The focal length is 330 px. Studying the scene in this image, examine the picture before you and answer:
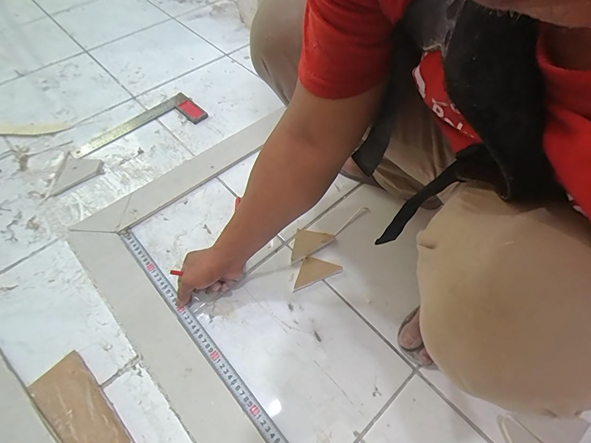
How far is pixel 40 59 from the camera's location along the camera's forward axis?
0.892 metres

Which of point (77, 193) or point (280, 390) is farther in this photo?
point (77, 193)

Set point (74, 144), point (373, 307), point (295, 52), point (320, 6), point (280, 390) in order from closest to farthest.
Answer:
point (320, 6)
point (295, 52)
point (280, 390)
point (373, 307)
point (74, 144)

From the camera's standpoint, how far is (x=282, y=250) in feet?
2.011

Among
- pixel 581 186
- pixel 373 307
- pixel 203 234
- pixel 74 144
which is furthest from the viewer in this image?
pixel 74 144

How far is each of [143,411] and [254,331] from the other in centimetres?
18.6

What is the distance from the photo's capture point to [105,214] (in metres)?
0.632

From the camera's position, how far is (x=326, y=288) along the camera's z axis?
1.875 ft

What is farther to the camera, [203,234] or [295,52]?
[203,234]

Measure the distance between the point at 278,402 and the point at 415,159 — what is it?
1.295 ft

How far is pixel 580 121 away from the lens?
169 millimetres

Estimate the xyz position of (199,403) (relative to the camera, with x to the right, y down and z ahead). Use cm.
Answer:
(-13.4, 25.5, 46.6)

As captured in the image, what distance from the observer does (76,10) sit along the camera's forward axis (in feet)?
3.373

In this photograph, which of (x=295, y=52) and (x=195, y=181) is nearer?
(x=295, y=52)

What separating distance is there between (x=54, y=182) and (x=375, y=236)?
2.146 ft

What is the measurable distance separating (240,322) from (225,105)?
554 mm

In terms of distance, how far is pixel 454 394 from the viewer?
1.608 ft

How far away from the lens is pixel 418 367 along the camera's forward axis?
19.87 inches

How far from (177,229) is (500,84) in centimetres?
56.6

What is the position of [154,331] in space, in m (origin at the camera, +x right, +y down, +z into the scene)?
(-0.222, 0.175, 0.526)

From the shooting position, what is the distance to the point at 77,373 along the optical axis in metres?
0.487

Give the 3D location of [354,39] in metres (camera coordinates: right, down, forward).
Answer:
(0.050, -0.155, 0.283)

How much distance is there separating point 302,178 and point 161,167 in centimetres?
43.7
